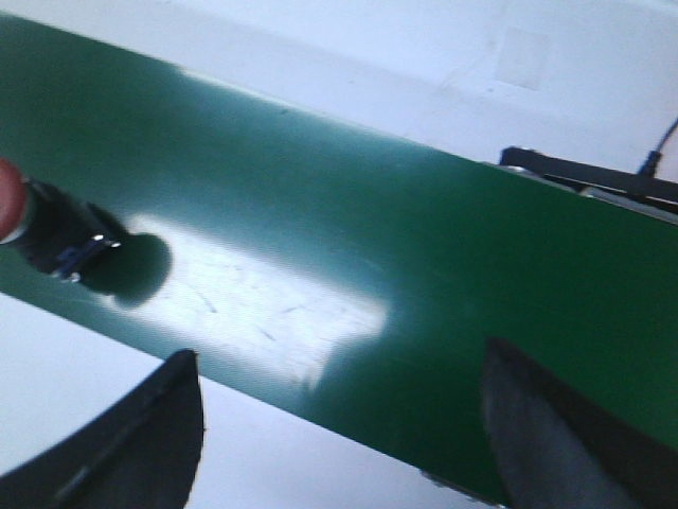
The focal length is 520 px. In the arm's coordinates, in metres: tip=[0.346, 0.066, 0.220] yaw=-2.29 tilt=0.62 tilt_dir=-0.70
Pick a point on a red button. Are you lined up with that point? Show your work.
Red button: at (17, 191)
Going straight down, the gripper lands at: (353, 384)
Offset right in the image ≈ -0.132 m
Offset up in the image ≈ 0.078 m
Image right, in the arm's axes = (cos(yaw), sin(yaw)) = (cos(-2.29), sin(-2.29)) = (-0.659, -0.752)
Image up, in the arm's axes = (-sin(yaw), cos(yaw)) = (0.752, -0.659)
Move = offset right * image right + offset up * image up = -0.132 * (-0.659, -0.752) + 0.078 * (0.752, -0.659) = (0.146, 0.048) m
Target = tip + move = (0.346, 0.066) + (0.146, 0.048) = (0.492, 0.114) m
Distance to move = sqrt(0.146^2 + 0.048^2) = 0.154 m
Lined up (within 0.02 m)? 0.154 >= 0.02, so no
